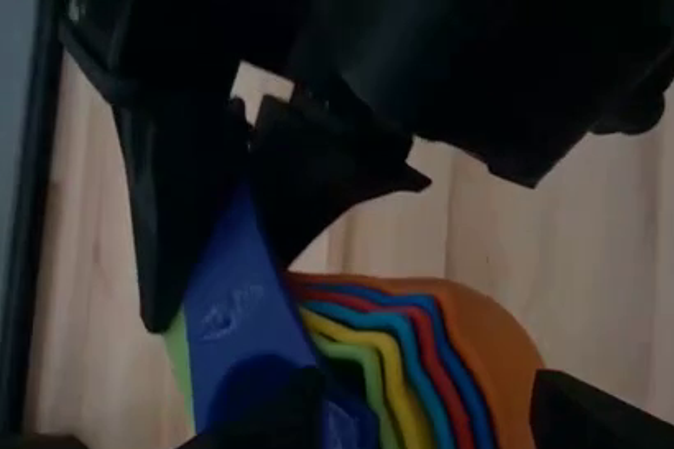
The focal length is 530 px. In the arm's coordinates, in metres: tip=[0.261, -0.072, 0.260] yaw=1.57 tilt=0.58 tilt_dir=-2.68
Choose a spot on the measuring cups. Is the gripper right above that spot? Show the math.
Measuring cups: pixel (398, 410)
Going straight down, the gripper lands at: (434, 393)
Offset right in the image ≈ -0.005 m
Offset up in the image ≈ -0.003 m
Image right, in the arm's axes = (cos(yaw), sin(yaw)) = (cos(1.57), sin(1.57)) = (0.001, 1.000)
Image up, in the arm's axes = (-sin(yaw), cos(yaw)) = (-1.000, 0.001)
Move = offset right * image right + offset up * image up = -0.005 * (0.001, 1.000) + (-0.003) * (-1.000, 0.001) = (0.003, -0.005) m
New position = tip + move = (0.261, -0.072) + (0.003, -0.005) = (0.264, -0.077) m
Distance to move = sqrt(0.003^2 + (-0.005)^2) = 0.006 m
Lined up (within 0.02 m)? 0.006 < 0.02, so yes
